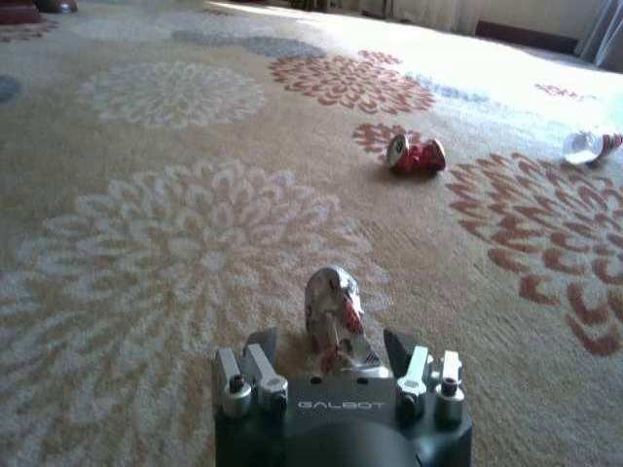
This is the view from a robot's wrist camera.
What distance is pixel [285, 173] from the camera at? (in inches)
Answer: Pixel [285, 173] sits about 21.9 in away.
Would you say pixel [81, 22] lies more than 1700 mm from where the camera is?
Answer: no
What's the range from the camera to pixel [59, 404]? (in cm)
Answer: It's 24.9 cm away.
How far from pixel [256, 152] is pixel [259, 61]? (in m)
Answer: About 0.616 m, straight-line.
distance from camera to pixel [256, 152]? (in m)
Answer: 0.601 m.
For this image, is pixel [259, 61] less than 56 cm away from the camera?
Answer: no
